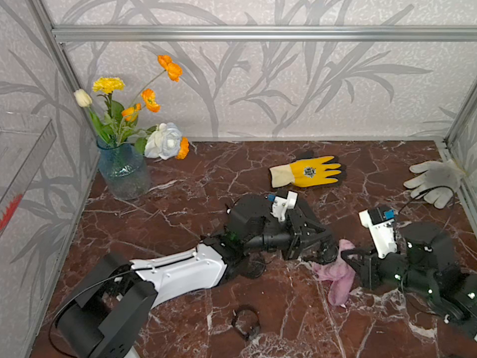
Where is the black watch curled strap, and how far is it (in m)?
(246, 317), 0.863 m
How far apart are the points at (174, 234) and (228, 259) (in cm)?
41.2
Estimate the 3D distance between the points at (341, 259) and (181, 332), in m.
0.407
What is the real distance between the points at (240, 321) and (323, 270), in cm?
23.2
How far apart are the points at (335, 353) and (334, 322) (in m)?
0.067
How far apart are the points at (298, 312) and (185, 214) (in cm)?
41.2
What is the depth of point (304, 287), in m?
0.910
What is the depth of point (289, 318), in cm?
86.2
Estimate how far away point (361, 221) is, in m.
0.690
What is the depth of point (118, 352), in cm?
47.0
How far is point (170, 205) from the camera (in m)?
1.070
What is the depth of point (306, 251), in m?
0.756
